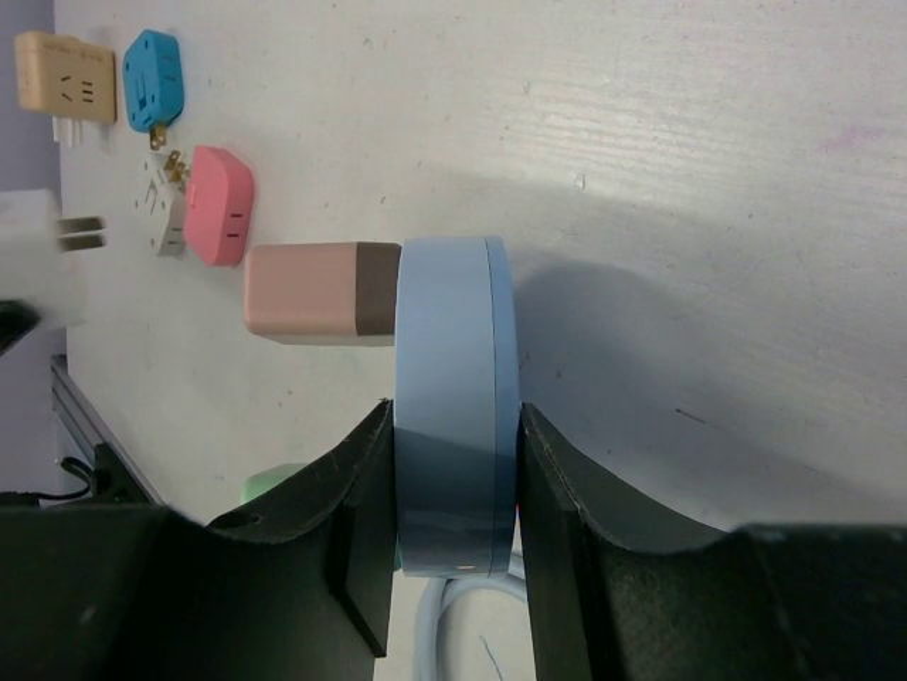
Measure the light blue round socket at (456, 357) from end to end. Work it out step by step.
Real size ≈ 8.6 cm
Edge pixels: (456, 239), (456, 575)
Apparent size = 575 - 239 = 336 px
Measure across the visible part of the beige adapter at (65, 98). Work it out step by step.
Real size ≈ 8.4 cm
Edge pixels: (65, 36), (65, 141)
Apparent size = 141 - 36 = 105 px
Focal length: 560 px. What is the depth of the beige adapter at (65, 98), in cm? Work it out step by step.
Distance from the camera = focal length × real size / apparent size = 560 × 8.4 / 105 = 44.8 cm
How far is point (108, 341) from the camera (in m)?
0.550
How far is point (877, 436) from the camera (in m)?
0.136
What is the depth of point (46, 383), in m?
0.699
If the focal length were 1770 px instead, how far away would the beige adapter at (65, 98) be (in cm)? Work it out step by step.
Distance from the camera = focal length × real size / apparent size = 1770 × 8.4 / 105 = 141.6 cm
